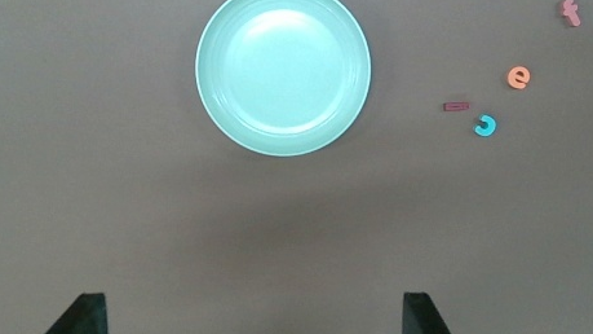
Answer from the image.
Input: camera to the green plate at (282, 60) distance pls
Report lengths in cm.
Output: Somewhere near 58.1 cm.
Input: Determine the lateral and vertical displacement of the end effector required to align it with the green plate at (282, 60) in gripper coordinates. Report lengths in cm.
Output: It's 0.3 cm to the right and 8.8 cm up in the gripper's frame.
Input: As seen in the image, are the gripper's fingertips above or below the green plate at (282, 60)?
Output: The gripper's fingertips appear below the green plate at (282, 60) in the image.
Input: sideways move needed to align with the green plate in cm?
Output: Should be 0.3 cm to the right.
